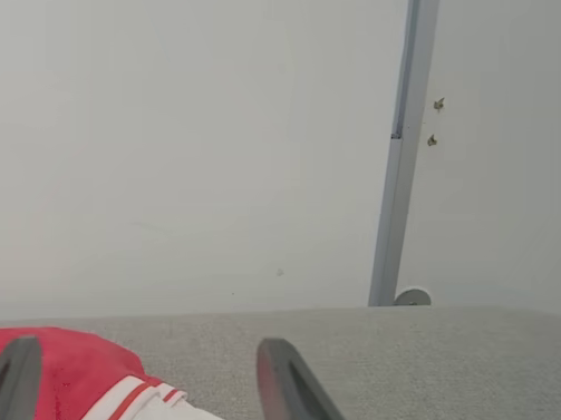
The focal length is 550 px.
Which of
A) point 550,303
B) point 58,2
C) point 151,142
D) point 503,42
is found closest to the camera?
point 58,2

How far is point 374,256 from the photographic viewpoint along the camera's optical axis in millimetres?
619

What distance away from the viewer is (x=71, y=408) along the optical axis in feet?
0.704

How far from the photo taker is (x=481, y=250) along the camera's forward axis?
691 millimetres

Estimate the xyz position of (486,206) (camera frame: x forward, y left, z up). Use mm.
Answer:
(674, -217, 1)

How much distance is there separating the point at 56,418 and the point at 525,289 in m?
0.632

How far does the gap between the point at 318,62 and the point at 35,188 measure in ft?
0.951

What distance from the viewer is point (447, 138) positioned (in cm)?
63.8

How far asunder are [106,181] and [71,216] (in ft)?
0.169

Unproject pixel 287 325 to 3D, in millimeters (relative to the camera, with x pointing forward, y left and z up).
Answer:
(409, -5, -85)

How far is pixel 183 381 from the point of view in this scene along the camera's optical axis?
323mm

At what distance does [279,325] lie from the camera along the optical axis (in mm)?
408

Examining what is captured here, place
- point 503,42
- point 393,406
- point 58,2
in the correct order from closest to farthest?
point 393,406 < point 58,2 < point 503,42

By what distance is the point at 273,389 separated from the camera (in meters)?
0.093

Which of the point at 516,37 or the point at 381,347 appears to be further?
the point at 516,37

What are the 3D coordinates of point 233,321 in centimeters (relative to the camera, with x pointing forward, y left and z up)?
(40.8, 3.4, -8.3)

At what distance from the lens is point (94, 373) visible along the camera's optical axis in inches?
9.21

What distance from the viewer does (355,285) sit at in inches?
24.50

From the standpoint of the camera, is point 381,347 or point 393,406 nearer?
point 393,406

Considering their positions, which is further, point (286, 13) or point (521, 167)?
point (521, 167)

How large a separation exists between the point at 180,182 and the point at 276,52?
14.6 centimetres

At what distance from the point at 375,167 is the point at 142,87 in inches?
9.44

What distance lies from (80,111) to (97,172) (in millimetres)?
59
